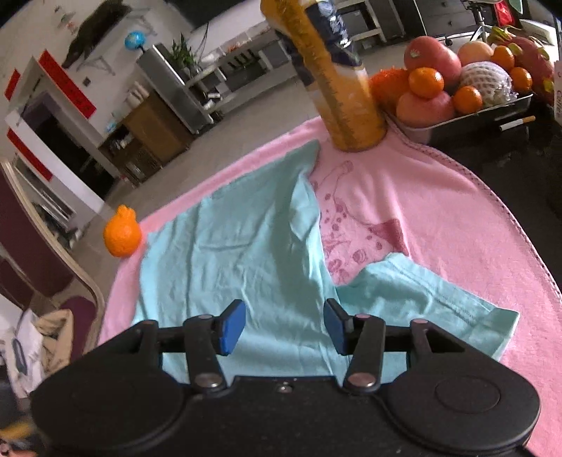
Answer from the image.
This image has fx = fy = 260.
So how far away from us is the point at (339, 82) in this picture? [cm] That's 27.2 cm.
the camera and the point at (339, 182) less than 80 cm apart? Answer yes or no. Yes
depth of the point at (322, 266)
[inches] The point at (322, 266) sits about 10.3 in away.
